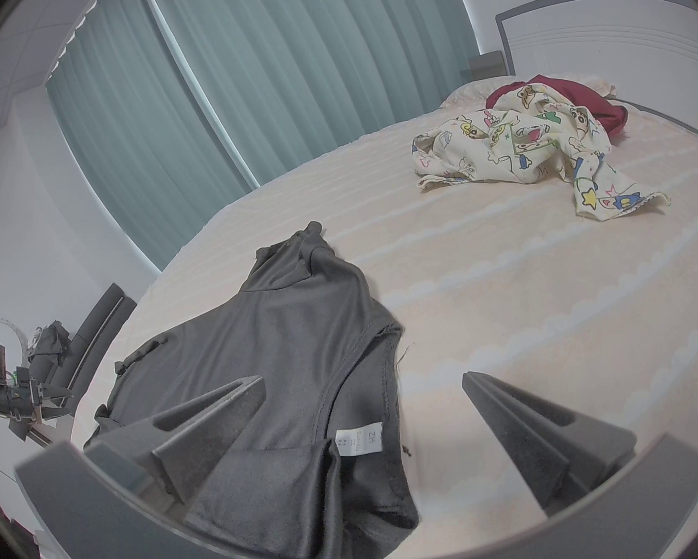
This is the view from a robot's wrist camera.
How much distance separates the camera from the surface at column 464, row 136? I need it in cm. 25.7 cm
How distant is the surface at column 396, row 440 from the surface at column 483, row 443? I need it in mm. 51 mm
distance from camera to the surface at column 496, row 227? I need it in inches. 7.8 in
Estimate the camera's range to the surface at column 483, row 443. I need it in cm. 9.4 cm
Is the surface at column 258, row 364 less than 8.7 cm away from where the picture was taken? No
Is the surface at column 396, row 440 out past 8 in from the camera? No
